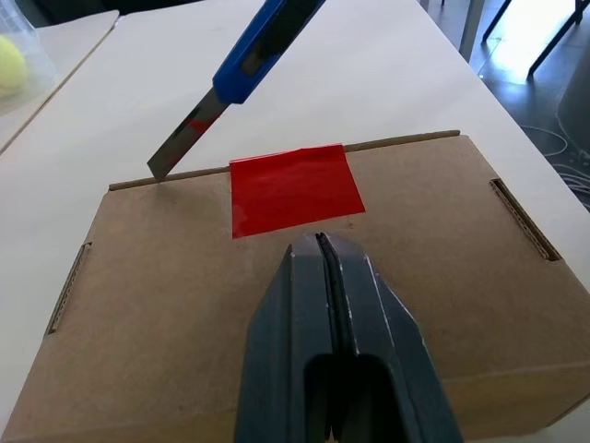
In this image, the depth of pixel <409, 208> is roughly 11.8 cm.
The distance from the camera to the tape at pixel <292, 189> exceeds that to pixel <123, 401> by 4.5 cm.
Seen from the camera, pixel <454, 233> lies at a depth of 10.9 cm.
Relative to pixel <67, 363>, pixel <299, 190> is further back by 3.5 cm.
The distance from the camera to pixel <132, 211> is 13.3 cm.
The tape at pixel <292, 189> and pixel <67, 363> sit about 8.3 cm from each other.
